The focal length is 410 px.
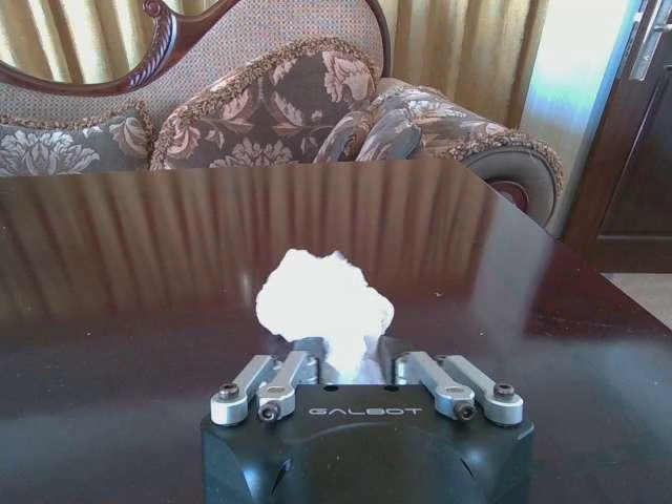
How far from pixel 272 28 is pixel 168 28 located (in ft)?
1.180

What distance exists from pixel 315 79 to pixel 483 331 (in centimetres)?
118.7

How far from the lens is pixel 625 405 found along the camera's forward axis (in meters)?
0.201

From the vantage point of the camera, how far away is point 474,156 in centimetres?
85.3

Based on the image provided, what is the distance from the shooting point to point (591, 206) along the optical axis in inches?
62.89

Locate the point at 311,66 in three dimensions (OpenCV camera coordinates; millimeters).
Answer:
(-62, -578, 1256)

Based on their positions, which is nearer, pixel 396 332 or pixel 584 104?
pixel 396 332

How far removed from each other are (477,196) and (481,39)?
212.0cm

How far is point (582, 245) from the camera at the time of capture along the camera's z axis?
1678 millimetres

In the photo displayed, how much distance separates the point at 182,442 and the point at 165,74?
1535 mm

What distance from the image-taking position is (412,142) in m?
0.822

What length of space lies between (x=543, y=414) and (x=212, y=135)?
1.257 metres

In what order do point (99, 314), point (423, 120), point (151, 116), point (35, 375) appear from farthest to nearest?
point (151, 116)
point (423, 120)
point (99, 314)
point (35, 375)

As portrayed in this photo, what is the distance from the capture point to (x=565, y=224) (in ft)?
5.483

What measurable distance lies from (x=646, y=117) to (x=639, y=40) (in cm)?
25.8

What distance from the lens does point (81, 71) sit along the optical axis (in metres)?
1.851

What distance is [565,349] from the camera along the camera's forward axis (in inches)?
9.21

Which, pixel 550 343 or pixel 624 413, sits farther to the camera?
pixel 550 343

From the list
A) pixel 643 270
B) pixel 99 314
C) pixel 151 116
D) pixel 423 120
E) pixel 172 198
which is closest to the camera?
pixel 99 314

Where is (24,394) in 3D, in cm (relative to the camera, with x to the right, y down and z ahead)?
(-15.1, 6.9, 20.0)

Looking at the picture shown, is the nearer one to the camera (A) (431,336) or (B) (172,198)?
(A) (431,336)

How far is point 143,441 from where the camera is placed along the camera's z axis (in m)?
0.181

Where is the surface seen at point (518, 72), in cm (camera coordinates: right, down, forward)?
(100.6, -98.2, 220.0)
